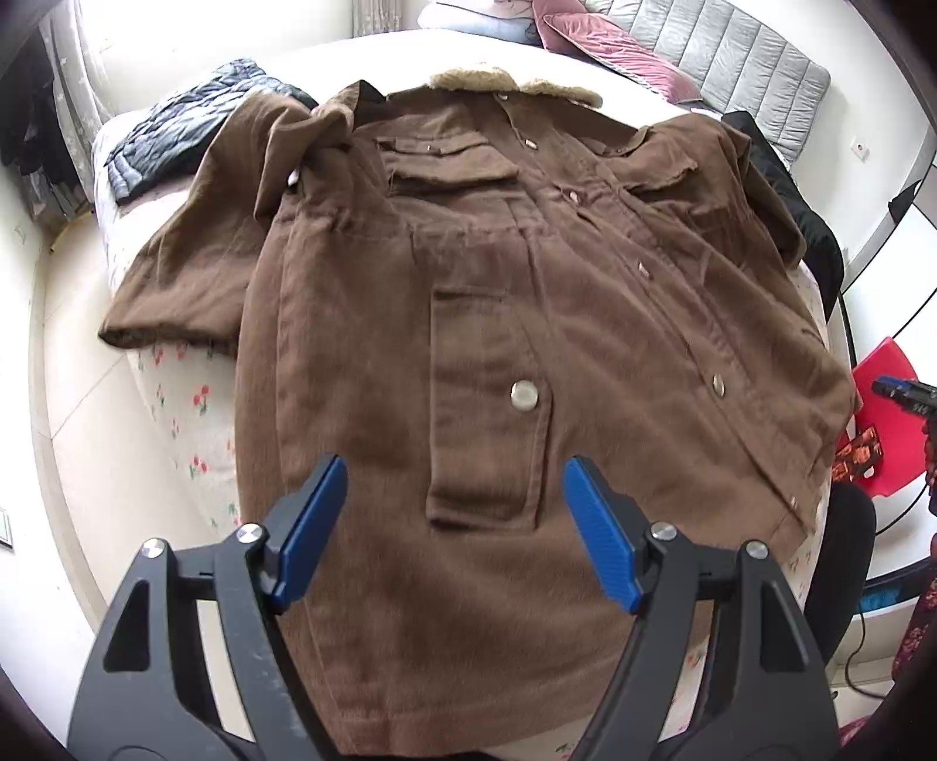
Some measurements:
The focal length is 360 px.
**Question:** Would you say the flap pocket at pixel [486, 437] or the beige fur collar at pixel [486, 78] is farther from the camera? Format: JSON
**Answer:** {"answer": "beige fur collar"}

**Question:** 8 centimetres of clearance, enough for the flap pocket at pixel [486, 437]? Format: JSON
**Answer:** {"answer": true}

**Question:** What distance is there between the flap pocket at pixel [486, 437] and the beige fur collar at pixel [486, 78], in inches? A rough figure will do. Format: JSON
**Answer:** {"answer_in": 17}

